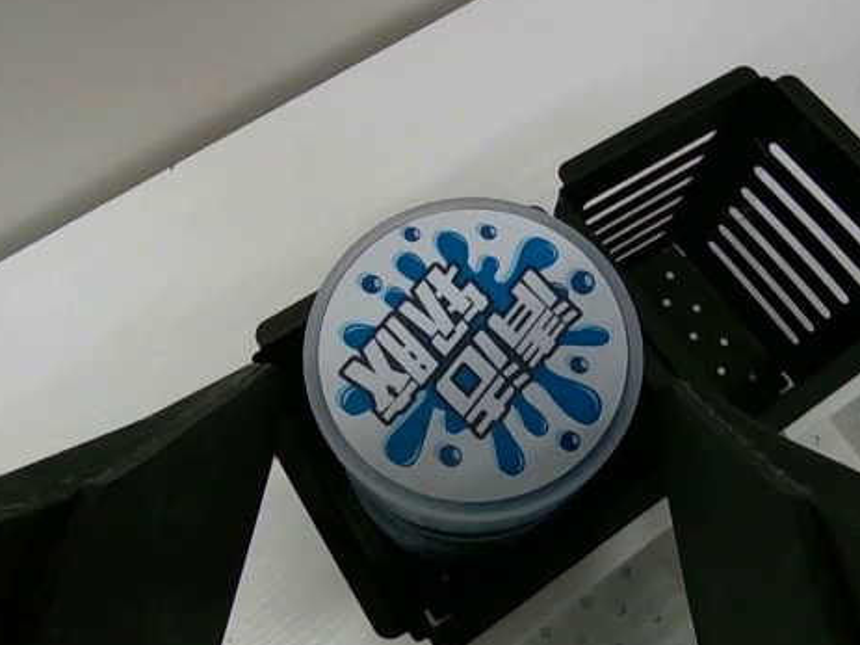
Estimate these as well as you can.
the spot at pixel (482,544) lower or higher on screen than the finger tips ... lower
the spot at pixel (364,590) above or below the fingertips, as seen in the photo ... below
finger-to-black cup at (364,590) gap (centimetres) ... 4.7
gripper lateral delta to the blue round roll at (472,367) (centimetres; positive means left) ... -0.2
